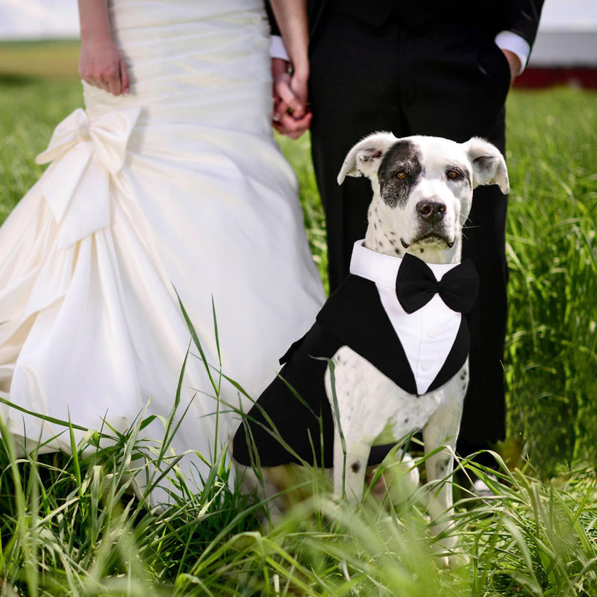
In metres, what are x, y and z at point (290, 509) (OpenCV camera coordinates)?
(-0.03, 0.68, 2.00)

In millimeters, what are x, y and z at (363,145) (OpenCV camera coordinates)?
(188, -441, 1795)

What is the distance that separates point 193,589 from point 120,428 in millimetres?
690

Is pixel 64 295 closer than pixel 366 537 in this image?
No

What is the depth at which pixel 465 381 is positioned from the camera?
1.81 metres

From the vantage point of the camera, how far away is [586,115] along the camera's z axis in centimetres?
970

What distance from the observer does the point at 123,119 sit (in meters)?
2.27

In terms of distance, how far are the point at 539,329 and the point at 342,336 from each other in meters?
1.45

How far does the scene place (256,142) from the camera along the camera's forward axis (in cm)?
241

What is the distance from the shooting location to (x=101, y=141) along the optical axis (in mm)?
2322

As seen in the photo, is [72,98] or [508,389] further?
[72,98]

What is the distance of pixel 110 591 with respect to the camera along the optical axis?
1378 mm

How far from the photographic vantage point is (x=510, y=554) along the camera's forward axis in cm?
161

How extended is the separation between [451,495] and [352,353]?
56 centimetres

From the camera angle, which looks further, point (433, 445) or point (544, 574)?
point (433, 445)

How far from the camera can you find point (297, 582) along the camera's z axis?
4.39 feet

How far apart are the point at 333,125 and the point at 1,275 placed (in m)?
1.41

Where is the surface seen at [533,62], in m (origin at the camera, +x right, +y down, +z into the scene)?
(13.49, -13.54, 35.75)

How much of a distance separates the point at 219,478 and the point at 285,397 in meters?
0.31

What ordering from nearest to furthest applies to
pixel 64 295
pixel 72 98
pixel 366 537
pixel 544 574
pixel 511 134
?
pixel 366 537 < pixel 544 574 < pixel 64 295 < pixel 511 134 < pixel 72 98

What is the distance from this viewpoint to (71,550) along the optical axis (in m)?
1.56

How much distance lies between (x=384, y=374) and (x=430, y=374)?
4.9 inches

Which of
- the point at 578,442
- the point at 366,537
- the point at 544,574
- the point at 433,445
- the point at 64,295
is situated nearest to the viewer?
the point at 366,537
